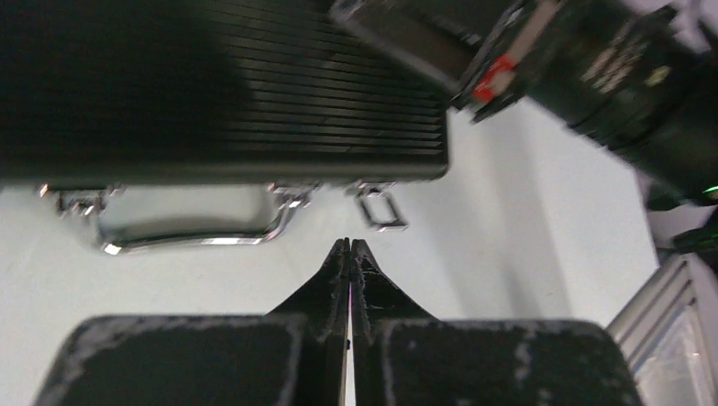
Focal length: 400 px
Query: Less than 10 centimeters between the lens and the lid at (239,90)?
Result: No.
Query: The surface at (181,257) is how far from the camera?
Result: The surface at (181,257) sits about 22.8 centimeters away.
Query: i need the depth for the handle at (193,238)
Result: 22.5 centimeters, roughly.
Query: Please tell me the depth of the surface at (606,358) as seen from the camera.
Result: Looks like 3.3 centimeters.
